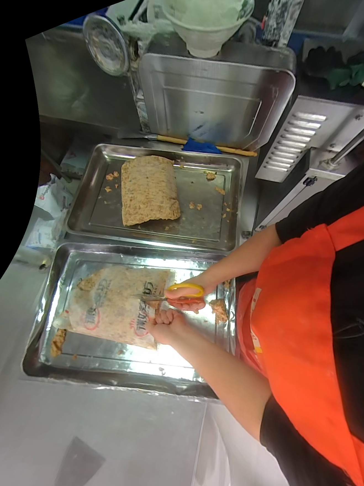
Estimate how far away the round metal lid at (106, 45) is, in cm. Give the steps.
Opposite edges: (90, 13), (122, 76)
Real size ≈ 22.9 cm
Apparent size = √((122 - 90)² + (76 - 13)²) = 71 px
Focal length ≈ 180 px
Depth = focal length × real size / apparent size = 180 × 22.9 / 71 = 58.1 cm
